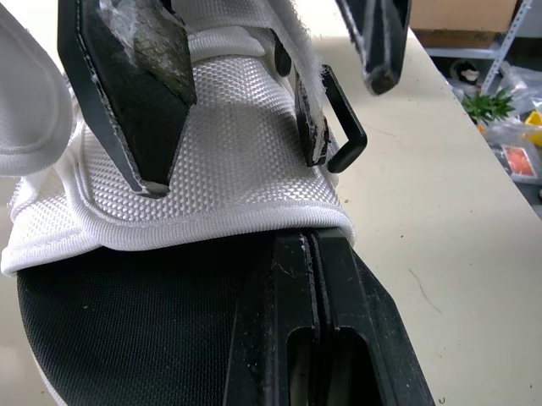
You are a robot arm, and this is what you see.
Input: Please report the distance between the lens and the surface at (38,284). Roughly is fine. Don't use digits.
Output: ninety-five millimetres
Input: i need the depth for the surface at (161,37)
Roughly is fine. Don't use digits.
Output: seventy-two millimetres
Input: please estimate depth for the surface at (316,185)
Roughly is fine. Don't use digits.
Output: ninety millimetres
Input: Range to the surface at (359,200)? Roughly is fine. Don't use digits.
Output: one hundred forty-three millimetres
